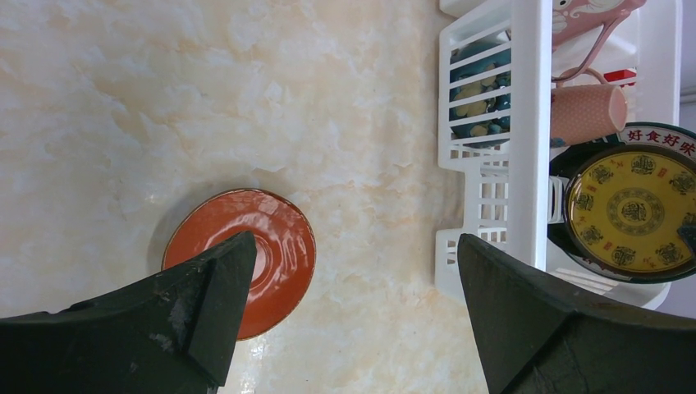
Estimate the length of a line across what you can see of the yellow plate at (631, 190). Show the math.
True size ≈ 15.4 cm
Opposite edges: (631, 146), (631, 275)
Apparent size = 275 - 146 = 129 px
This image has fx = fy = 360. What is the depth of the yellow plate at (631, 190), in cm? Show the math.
Distance from the camera = focal length * true size / apparent size = 360 * 15.4 / 129 = 43.0 cm
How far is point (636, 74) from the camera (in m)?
0.46
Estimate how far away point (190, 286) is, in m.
0.09
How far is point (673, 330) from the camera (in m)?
0.05
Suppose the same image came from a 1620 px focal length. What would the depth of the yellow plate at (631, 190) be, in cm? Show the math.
Distance from the camera = focal length * true size / apparent size = 1620 * 15.4 / 129 = 193.4 cm
